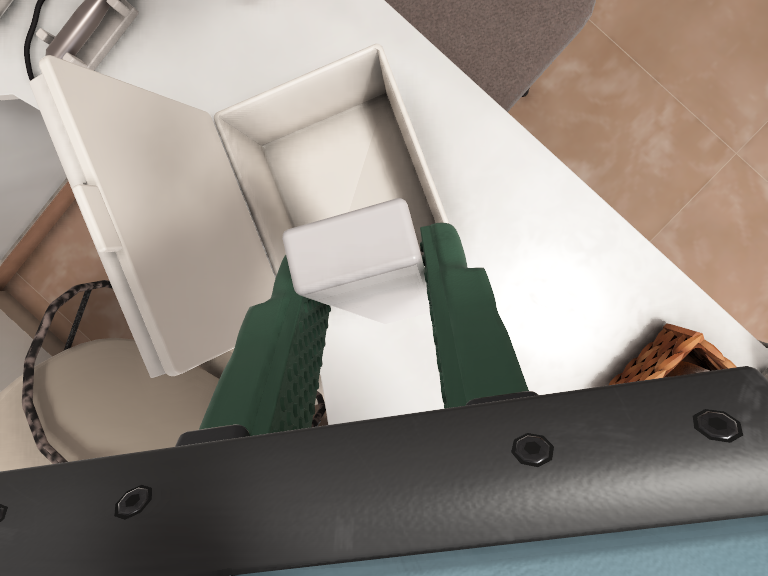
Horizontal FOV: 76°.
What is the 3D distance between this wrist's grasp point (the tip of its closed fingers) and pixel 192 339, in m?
0.205

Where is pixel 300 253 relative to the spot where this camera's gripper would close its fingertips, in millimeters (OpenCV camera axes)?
(-16, 0, -41)

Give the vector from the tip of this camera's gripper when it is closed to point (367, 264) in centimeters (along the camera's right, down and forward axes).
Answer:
(-0.1, 0.2, -4.3)

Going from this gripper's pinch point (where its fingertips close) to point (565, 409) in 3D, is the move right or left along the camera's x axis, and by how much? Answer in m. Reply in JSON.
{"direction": "right", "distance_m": 0.026}

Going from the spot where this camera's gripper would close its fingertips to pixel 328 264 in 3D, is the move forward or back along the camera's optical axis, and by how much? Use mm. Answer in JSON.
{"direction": "back", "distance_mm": 42}

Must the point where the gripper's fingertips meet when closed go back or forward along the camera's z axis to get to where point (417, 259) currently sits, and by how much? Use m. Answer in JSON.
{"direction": "back", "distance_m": 0.044}

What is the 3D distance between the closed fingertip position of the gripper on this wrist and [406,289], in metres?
0.014

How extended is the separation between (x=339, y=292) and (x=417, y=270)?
2.0cm

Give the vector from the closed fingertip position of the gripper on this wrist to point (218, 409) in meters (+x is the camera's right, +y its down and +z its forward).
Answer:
(-0.028, 0.031, -0.059)

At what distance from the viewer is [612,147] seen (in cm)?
131.4

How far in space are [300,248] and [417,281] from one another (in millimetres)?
38

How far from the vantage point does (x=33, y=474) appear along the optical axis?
70mm

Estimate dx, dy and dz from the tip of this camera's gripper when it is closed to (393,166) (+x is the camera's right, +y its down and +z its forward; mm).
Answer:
(14, -130, 405)

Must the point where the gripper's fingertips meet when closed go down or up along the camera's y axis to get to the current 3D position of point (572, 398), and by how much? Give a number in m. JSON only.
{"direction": "down", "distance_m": 0.022}

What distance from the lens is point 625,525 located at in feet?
0.159

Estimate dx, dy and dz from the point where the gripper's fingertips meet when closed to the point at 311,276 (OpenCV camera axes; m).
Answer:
(-0.013, 0.005, -0.042)

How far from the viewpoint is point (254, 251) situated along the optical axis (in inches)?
16.90

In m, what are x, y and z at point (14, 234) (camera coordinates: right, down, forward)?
(-1.015, -0.147, 1.348)

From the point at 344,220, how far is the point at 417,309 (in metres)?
0.123

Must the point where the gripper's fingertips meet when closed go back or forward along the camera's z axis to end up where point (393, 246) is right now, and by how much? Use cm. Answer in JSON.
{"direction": "back", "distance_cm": 4.4}
